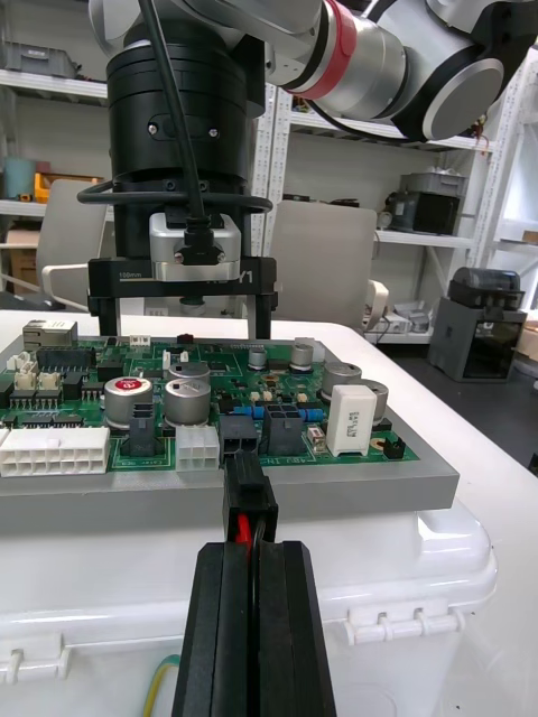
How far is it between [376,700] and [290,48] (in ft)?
1.27

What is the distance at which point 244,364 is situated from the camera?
25.4 centimetres

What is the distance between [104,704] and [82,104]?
3.06 meters

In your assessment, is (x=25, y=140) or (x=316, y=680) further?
(x=25, y=140)

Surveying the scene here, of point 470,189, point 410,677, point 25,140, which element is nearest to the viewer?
point 410,677

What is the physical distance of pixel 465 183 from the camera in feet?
9.41

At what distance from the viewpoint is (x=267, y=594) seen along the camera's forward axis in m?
0.09

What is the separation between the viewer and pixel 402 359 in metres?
3.04

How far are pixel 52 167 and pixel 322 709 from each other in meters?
3.12

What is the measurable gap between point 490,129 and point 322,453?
3.34m

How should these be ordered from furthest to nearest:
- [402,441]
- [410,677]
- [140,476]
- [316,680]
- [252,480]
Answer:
[410,677] → [402,441] → [140,476] → [252,480] → [316,680]

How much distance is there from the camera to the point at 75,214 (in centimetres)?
180.2

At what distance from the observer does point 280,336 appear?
816 millimetres

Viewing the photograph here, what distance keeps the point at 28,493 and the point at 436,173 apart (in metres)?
3.06

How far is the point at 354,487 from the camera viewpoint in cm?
15.4

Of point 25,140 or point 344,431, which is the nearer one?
point 344,431

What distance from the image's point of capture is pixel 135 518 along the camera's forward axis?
5.62 inches

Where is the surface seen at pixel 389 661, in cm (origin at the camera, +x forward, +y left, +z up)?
(19.3, -5.5, -13.6)

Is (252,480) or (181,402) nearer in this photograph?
(252,480)

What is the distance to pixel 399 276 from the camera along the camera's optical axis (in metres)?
3.38

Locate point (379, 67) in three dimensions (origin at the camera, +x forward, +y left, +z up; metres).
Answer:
(0.355, -0.093, 0.236)

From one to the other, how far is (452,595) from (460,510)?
0.04m

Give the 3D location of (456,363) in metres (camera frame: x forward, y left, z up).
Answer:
(2.717, -1.186, -0.041)
